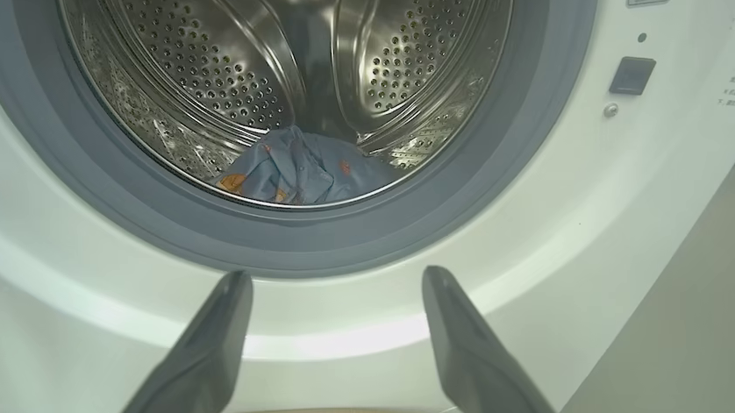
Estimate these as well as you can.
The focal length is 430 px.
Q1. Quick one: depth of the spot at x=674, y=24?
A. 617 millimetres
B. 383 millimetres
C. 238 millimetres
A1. C.

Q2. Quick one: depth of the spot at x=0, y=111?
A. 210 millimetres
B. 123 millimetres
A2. A.

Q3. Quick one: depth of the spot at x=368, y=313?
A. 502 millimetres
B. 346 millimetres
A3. B.

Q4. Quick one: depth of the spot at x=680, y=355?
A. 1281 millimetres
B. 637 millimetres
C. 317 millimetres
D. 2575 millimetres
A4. B.

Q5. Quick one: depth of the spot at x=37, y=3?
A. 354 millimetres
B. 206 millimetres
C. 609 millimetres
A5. B.

